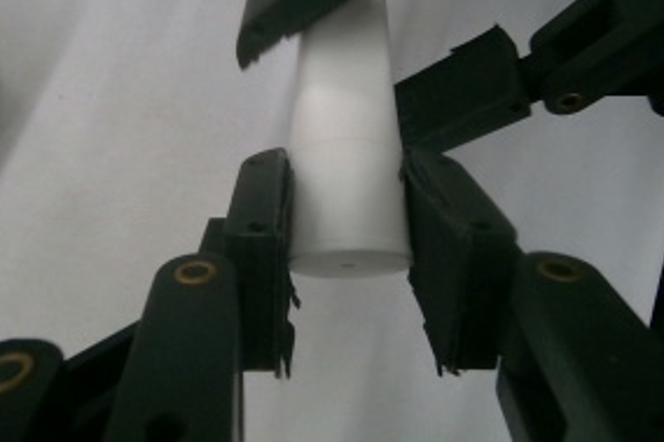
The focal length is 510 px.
- the white tube at pixel x=344, y=143 span across: 0.018 m
- camera range to the white tube at pixel x=344, y=143: 0.084 m
- the white tube at pixel x=344, y=143 measured length: 0.049 m
